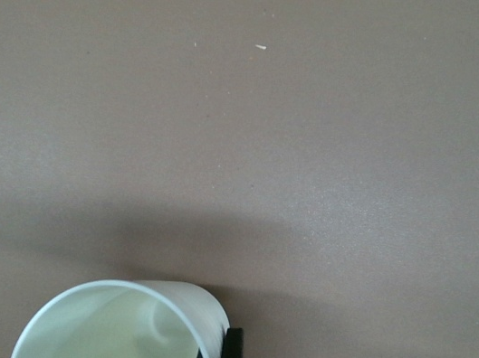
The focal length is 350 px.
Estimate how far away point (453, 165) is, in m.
0.200
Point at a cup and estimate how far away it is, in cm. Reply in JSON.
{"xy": [105, 330], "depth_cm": 17.9}
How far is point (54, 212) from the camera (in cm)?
20.6
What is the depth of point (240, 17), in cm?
20.5
